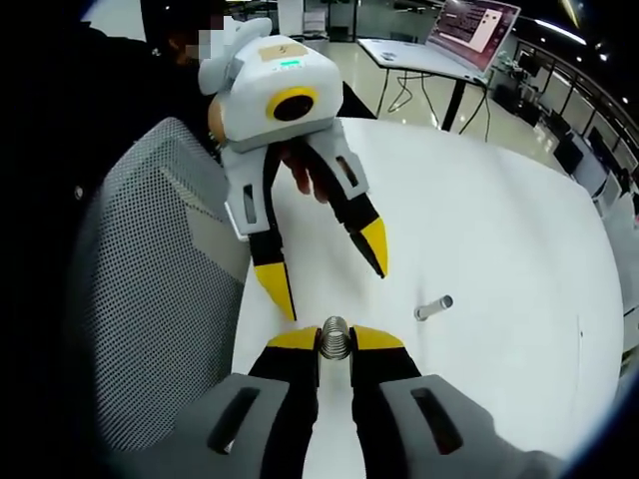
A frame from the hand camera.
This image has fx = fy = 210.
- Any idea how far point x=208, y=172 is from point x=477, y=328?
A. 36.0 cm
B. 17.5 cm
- A.
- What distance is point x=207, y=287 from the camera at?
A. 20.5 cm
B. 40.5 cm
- A.
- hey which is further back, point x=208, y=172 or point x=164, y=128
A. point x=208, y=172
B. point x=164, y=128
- A.
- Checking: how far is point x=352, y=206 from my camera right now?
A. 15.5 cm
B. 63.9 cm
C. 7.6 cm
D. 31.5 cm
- A.
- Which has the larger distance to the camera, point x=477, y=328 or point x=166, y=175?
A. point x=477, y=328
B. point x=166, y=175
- A.
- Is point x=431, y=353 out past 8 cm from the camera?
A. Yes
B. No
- A.
